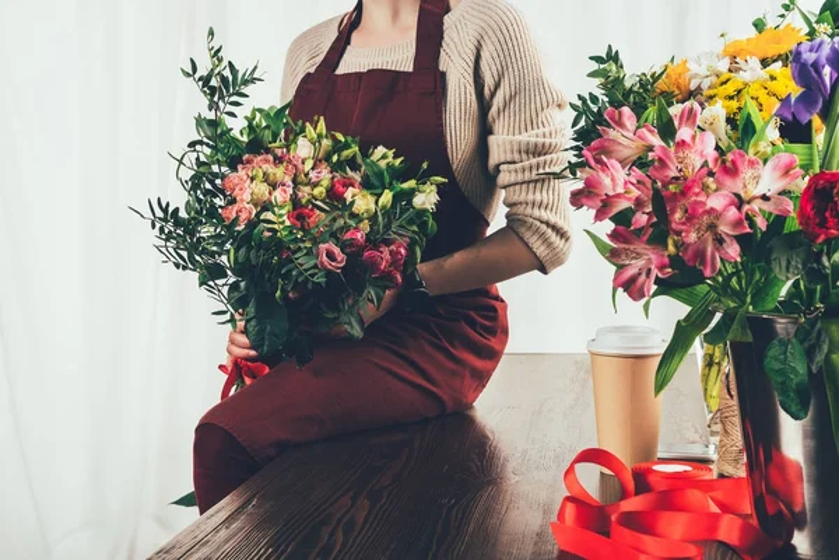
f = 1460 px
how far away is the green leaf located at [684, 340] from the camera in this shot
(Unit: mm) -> 1478 millimeters.
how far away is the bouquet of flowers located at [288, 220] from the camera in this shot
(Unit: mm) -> 1900 millimeters.
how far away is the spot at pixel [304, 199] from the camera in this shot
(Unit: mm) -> 1923 millimeters.
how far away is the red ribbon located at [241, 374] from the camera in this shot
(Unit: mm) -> 2301 millimeters.
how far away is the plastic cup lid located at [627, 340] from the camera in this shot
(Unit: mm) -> 1736 millimeters.
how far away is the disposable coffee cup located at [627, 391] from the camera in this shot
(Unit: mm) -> 1734 millimeters.
